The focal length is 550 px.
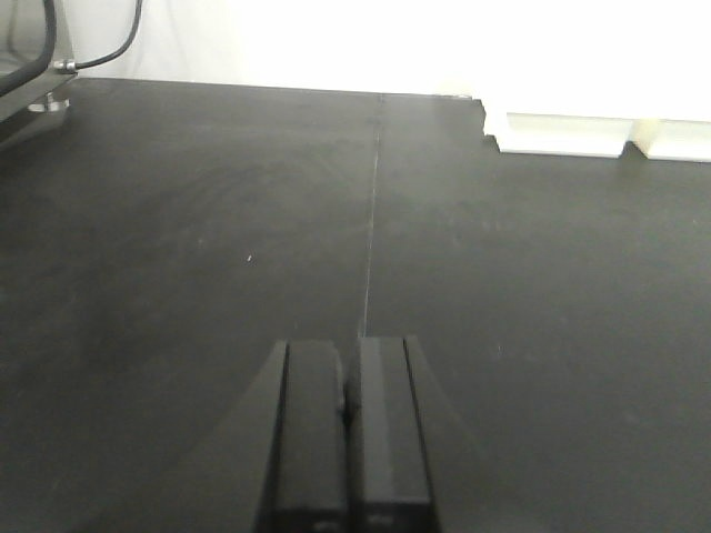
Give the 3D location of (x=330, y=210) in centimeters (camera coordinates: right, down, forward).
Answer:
(-1.3, -3.0, 49.5)

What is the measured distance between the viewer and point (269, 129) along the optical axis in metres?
0.661

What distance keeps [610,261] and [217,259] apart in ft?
1.012

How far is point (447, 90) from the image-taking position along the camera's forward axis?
31.27 inches

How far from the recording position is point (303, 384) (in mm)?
96

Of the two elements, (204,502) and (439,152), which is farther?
(439,152)

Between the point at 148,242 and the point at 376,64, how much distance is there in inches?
18.64

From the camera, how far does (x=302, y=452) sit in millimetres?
82

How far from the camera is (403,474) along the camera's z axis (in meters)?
0.075

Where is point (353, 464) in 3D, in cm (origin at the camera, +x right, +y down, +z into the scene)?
(0.1, 3.2, 8.0)

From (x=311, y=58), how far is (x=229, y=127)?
0.648ft

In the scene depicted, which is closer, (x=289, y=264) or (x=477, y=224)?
(x=289, y=264)

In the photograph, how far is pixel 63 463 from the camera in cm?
27.0

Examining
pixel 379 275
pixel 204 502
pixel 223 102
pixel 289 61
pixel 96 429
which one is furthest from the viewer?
pixel 289 61

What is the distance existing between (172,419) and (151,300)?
0.109 metres

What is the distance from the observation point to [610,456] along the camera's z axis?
282 mm

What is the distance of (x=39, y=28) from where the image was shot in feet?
2.116

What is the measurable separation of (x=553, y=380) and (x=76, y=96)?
707 millimetres

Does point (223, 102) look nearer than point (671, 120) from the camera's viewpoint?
No

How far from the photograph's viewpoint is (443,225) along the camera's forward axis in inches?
18.74

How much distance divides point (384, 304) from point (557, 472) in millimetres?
150

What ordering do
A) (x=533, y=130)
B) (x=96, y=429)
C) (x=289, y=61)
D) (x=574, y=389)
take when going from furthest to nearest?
(x=289, y=61), (x=533, y=130), (x=574, y=389), (x=96, y=429)

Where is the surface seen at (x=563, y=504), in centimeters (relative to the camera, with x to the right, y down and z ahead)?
(10.2, 12.2, 25.8)
